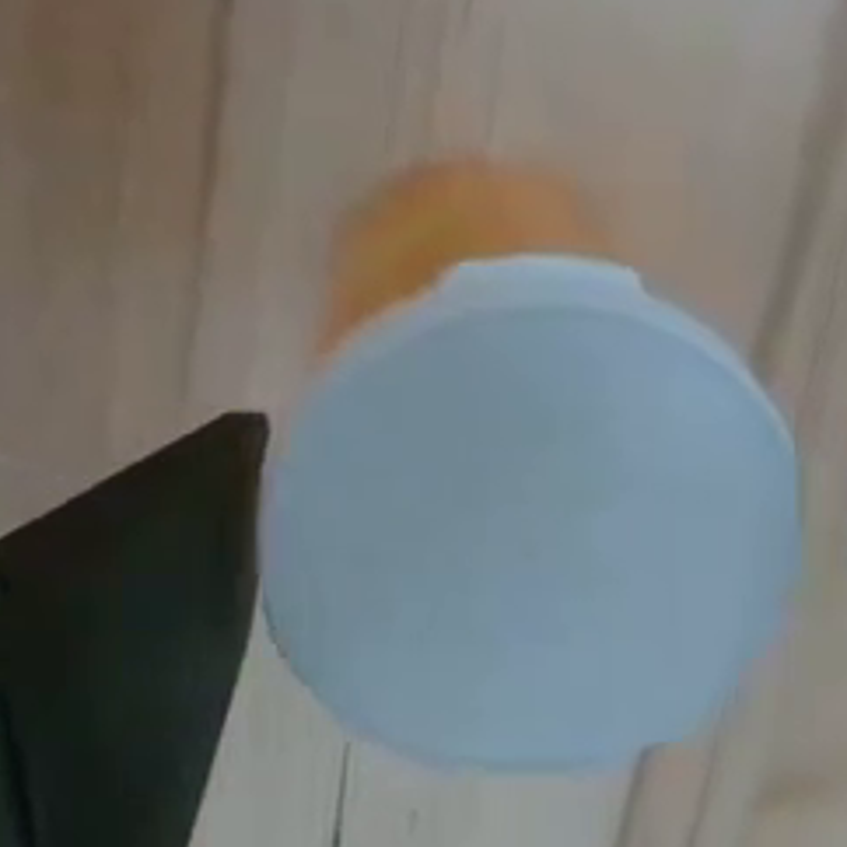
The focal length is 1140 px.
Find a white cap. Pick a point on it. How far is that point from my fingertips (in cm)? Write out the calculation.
Where the fingertips would meet: pixel (574, 450), depth: about 10.9 cm
White cap: pixel (533, 484), depth: about 8.9 cm
Ahead = object depth - fingertip depth = 8.9 - 10.9 = -2.0 cm
Right of the fingertips: about -0.5 cm
Down from the fingertips: about -0.1 cm
Distance = sqrt(ahead^2 + right^2 + down^2) = sqrt((-2.0)^2 + (-0.5)^2 + (-0.1)^2) = 2.1 cm
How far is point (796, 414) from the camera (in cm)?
16.4
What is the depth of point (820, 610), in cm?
17.3
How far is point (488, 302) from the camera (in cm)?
8.7
